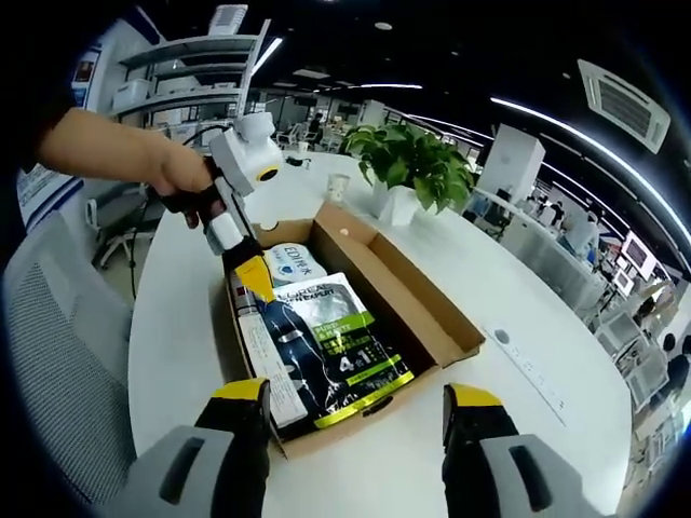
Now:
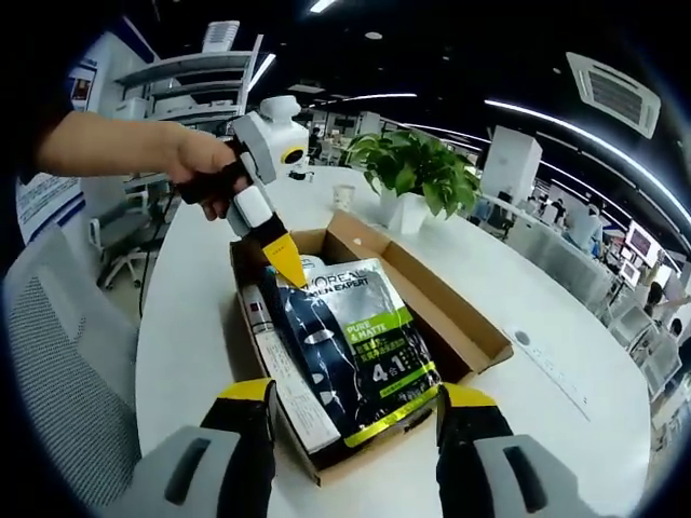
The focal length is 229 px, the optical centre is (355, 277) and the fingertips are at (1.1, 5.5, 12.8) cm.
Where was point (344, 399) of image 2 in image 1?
[314, 387]
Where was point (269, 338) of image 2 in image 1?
[251, 320]
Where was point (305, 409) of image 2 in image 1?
[277, 388]
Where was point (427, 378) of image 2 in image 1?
[393, 369]
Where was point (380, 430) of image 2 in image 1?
[349, 414]
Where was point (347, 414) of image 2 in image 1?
[316, 400]
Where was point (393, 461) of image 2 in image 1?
[359, 442]
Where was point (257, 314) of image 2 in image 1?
[243, 298]
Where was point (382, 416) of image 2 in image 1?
[351, 401]
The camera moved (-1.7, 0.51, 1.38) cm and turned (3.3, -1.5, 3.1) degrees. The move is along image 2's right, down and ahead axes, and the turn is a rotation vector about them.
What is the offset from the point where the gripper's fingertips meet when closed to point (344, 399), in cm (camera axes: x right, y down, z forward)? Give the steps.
Match in image 1: (314, 387)
Lens distortion: too large to triangulate
Depth by eye ≈ 15.7 cm
Right of the camera ≈ -0.8 cm
Down from the camera ≈ 9.4 cm
Offset = (right, down, depth) − fingertips = (-0.8, 9.4, 15.7) − (1.1, 5.5, 12.8) = (-1.9, 3.9, 2.9) cm
If I closed now, would that point be between the fingertips? no
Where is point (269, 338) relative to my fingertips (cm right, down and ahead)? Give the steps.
Match in image 1: (251, 320)
Lens distortion: too large to triangulate
Depth by eye ≈ 19.2 cm
Right of the camera ≈ -7.9 cm
Down from the camera ≈ 5.5 cm
Offset = (right, down, depth) − fingertips = (-7.9, 5.5, 19.2) − (1.1, 5.5, 12.8) = (-9.0, 0.0, 6.4) cm
If I closed now, would that point be between the fingertips? no
